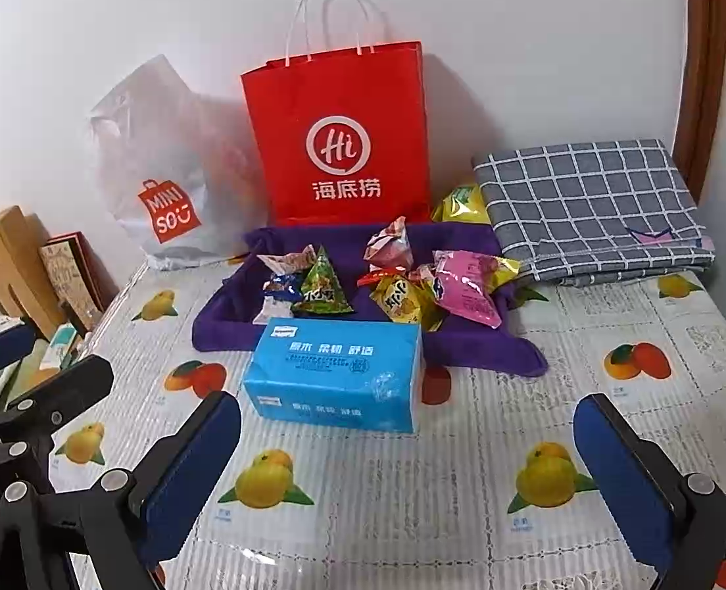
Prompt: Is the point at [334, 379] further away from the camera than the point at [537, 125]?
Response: no

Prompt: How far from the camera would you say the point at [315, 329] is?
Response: 0.383 meters

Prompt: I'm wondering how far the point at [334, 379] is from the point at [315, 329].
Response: 0.065 meters

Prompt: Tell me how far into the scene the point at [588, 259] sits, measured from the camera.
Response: 0.441 meters

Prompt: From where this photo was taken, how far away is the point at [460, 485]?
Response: 0.300 meters

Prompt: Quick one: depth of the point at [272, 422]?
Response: 0.377 meters

